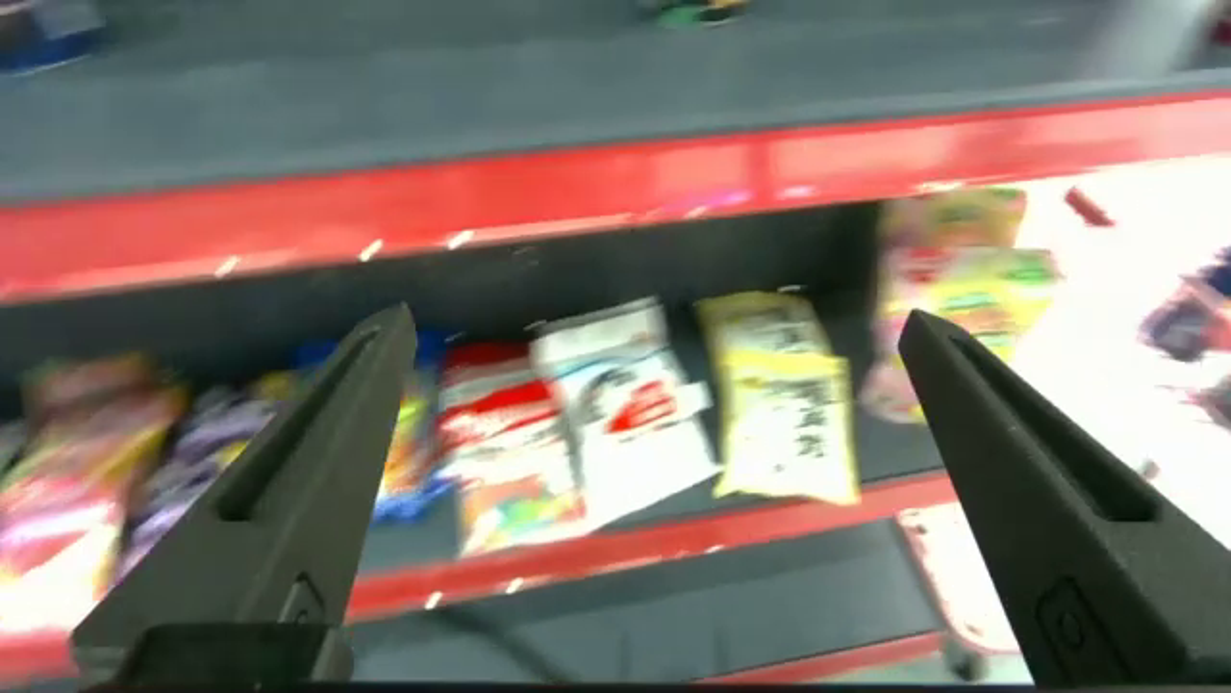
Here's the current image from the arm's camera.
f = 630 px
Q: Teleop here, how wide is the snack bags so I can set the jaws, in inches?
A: approximately 5.8 inches
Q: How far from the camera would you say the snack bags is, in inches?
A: approximately 26.9 inches
